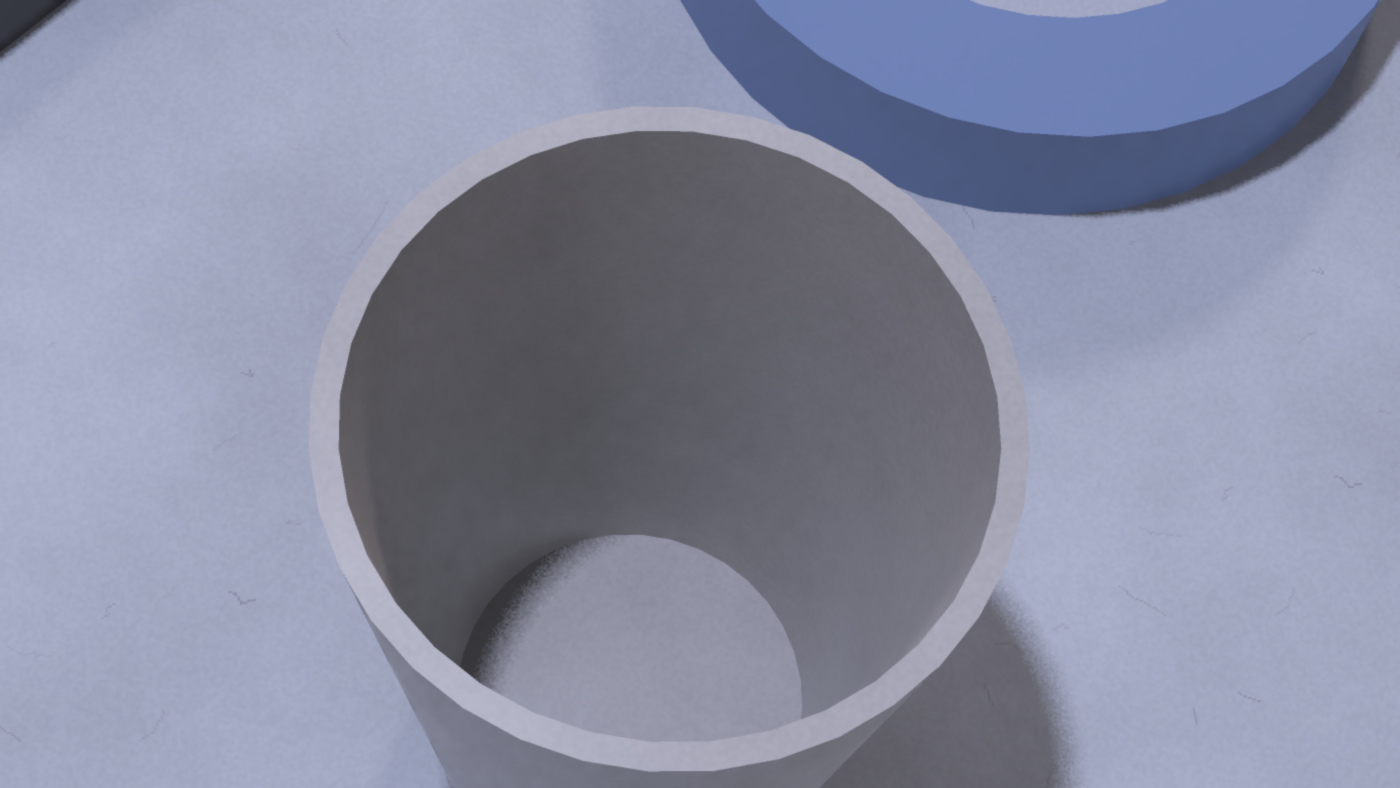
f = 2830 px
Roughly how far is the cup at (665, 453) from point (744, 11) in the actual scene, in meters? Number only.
0.073
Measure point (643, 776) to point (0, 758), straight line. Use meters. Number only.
0.127
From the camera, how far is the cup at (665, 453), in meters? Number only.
0.366
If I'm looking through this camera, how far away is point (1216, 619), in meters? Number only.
0.392
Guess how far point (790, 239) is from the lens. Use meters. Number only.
0.318
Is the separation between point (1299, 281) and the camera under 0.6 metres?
Yes.
